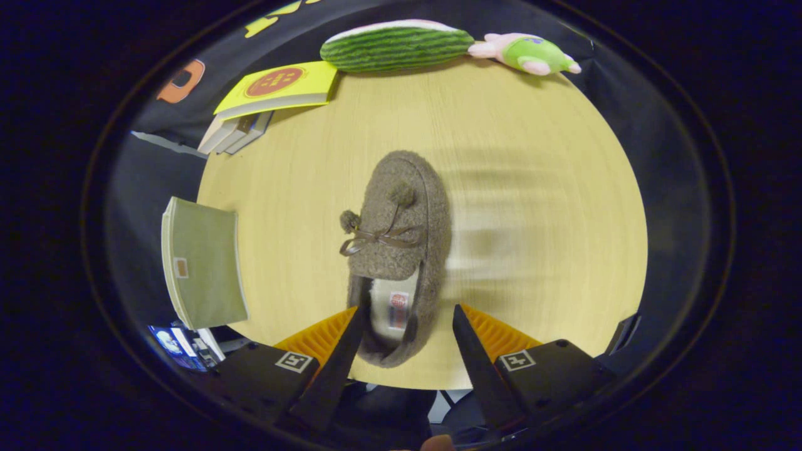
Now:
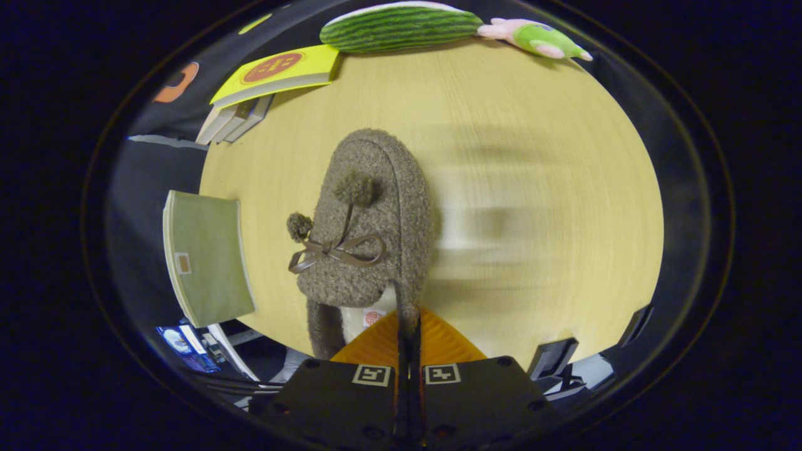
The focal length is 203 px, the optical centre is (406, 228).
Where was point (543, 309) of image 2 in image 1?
[524, 321]
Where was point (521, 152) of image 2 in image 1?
[502, 173]
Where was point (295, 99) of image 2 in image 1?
[293, 118]
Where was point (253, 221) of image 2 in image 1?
[250, 233]
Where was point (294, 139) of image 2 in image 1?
[292, 157]
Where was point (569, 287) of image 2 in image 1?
[550, 299]
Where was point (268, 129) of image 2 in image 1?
[267, 144]
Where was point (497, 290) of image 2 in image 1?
[477, 303]
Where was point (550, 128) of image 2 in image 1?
[532, 149]
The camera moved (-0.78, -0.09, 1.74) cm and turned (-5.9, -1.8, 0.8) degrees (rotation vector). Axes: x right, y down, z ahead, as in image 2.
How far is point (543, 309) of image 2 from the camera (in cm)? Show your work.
Same point in image 1: (524, 321)
Lens distortion: too large to triangulate
Estimated depth ≈ 15.7 cm
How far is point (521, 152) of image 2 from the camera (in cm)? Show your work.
Same point in image 1: (502, 173)
Lens distortion: too large to triangulate
Estimated depth ≈ 17.3 cm
